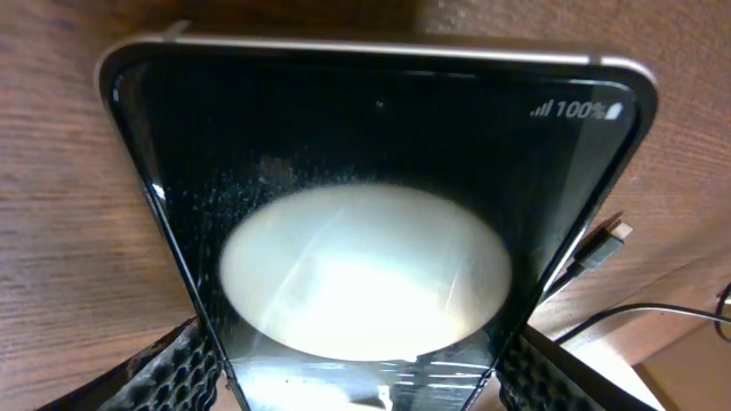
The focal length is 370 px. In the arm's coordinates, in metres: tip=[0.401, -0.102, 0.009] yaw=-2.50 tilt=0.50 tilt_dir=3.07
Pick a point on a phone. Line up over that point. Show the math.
Phone: at (379, 172)
Going straight down, the gripper lands at: (362, 337)
Gap right in the image ≈ 0.003 m
Gap up in the image ≈ 0.053 m
Image right, in the arm's axes = (cos(yaw), sin(yaw)) = (cos(-2.50), sin(-2.50)) = (-0.801, -0.598)
Image up, in the arm's axes = (-sin(yaw), cos(yaw)) = (0.598, -0.801)
Move = gap right · image right + gap up · image up = 0.003 · (-0.801, -0.598) + 0.053 · (0.598, -0.801) = (0.029, -0.044) m
Target = tip + move = (0.401, -0.102) + (0.029, -0.044) = (0.430, -0.146) m
Distance to move = √(0.029² + (-0.044)²) = 0.053 m
Lined up to begin with (within 0.02 m)? 0.053 ≥ 0.02, so no
